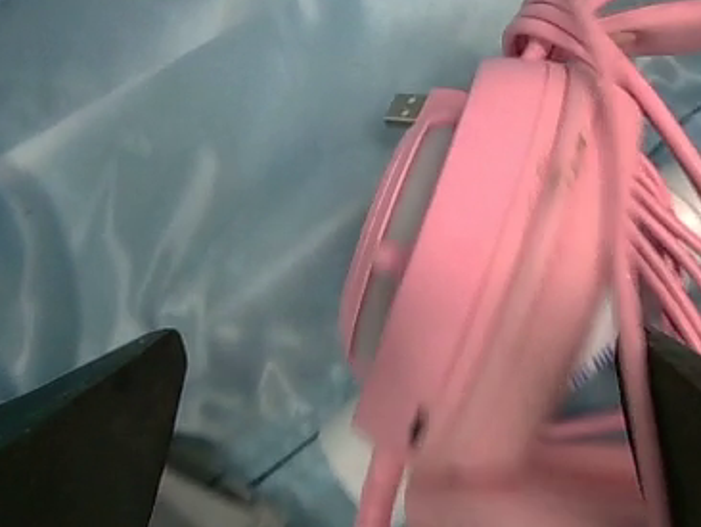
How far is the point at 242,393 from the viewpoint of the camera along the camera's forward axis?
0.293 metres

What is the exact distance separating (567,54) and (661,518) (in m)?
0.097

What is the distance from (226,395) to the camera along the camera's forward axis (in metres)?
0.294

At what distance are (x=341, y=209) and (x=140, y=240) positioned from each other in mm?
87

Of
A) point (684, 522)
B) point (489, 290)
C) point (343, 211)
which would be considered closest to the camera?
point (684, 522)

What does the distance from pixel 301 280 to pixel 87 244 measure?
95 mm

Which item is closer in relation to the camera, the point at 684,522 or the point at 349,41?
the point at 684,522

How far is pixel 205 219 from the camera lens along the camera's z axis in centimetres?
30.6

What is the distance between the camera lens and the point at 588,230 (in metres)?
0.147

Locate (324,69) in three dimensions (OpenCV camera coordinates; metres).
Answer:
(-0.010, -0.077, 0.302)

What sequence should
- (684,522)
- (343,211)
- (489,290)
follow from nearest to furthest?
(684,522), (489,290), (343,211)

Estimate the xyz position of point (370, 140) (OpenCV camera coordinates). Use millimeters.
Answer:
(8, -47, 288)

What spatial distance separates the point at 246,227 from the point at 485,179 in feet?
0.542

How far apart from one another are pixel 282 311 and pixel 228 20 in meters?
0.124

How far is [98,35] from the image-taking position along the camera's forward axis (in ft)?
1.033

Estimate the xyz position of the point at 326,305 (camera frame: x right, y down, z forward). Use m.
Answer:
(-0.009, 0.016, 0.288)

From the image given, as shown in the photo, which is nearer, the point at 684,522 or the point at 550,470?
the point at 684,522

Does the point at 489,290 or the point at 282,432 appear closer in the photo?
the point at 489,290

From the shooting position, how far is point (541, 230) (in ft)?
0.474

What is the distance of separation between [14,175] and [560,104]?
9.97 inches

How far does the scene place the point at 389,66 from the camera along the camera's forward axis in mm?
293

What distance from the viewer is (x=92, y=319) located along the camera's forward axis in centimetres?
31.2

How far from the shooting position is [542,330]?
14.8 centimetres
